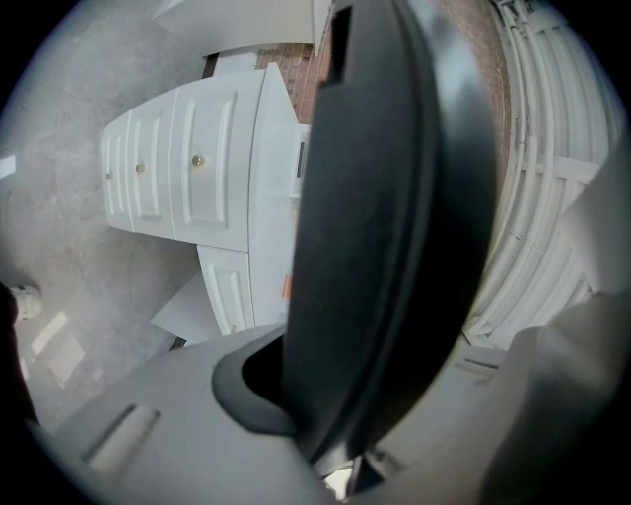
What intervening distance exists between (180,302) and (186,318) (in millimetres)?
153

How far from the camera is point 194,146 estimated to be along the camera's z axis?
21.2 centimetres

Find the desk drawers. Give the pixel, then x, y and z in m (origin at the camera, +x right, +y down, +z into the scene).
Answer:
[187,163], at (-0.269, -0.185, 0.226)

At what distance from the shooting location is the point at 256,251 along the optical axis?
1.062ft

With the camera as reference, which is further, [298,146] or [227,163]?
[298,146]

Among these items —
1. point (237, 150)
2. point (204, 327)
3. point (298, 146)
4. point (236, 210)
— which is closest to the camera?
point (237, 150)

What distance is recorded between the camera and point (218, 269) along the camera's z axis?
33.6 cm

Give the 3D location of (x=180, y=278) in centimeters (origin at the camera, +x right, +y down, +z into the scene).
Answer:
(-93.6, 19.0, 81.1)

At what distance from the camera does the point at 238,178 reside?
24.7 cm

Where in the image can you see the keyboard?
(385, 227)

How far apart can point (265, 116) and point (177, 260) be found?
41.36 inches

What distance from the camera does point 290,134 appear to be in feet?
1.299

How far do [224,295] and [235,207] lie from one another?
0.255 meters

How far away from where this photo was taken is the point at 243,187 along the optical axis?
25.5cm

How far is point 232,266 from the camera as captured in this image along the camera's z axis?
33.1 centimetres

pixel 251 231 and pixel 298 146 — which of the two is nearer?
pixel 251 231

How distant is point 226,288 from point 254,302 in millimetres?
87

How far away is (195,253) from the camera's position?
95.4 centimetres

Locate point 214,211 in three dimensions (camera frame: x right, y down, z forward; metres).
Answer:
(-0.215, -0.084, 0.273)
